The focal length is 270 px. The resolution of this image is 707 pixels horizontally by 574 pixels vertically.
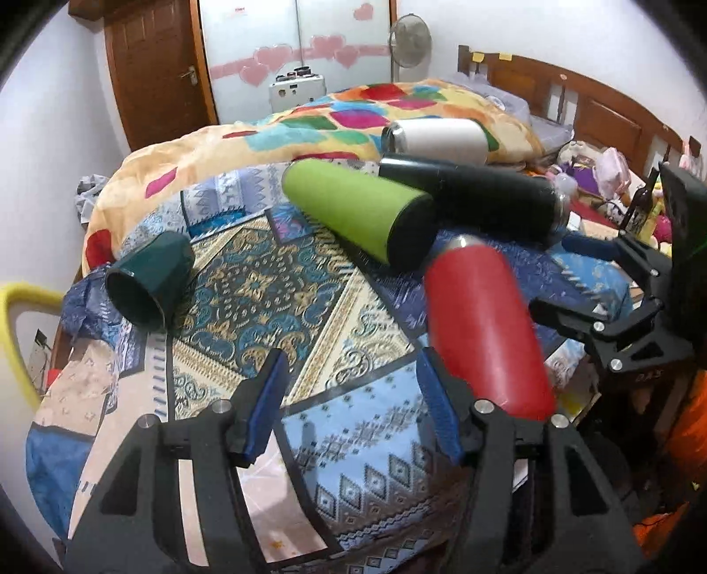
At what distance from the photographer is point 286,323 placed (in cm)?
19.8

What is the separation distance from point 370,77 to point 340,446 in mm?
2405

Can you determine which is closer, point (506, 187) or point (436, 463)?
point (436, 463)

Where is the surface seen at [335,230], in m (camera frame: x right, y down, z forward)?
(-0.018, -0.050, 0.249)

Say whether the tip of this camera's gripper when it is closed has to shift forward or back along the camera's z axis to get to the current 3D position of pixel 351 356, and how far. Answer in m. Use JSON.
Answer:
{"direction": "forward", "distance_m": 0.044}

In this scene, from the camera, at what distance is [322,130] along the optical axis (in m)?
0.602

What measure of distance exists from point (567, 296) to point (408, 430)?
185mm

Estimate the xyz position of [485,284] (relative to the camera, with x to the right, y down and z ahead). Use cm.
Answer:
(6.7, 0.0, 12.8)

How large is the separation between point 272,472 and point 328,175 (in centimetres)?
24.3

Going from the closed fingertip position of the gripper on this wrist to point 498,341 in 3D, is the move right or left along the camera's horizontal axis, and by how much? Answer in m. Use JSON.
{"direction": "right", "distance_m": 0.062}

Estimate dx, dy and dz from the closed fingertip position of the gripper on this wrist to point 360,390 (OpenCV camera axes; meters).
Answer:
(0.004, 0.030, 0.026)

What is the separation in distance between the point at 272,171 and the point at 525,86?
1.399 meters

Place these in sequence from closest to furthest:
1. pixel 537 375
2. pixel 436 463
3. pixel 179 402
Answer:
pixel 537 375 → pixel 436 463 → pixel 179 402

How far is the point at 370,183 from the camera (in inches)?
8.44

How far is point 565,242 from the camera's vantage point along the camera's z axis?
189 millimetres

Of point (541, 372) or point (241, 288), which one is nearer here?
point (541, 372)

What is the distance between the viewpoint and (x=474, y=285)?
130 millimetres

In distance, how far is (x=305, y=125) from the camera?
2.006 ft

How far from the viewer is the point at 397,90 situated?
2.998 ft

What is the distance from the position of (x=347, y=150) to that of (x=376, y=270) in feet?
1.430

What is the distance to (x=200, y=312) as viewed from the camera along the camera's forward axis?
0.212 metres

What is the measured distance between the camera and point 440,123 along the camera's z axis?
30.1cm

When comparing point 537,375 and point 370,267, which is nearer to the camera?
point 537,375

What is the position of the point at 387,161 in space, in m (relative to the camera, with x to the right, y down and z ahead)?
(0.033, -0.123, 0.252)

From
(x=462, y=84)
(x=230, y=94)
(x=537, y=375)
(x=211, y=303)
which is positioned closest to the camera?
(x=537, y=375)

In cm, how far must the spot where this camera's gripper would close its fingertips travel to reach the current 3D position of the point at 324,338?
5.9

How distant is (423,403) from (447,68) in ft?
6.707
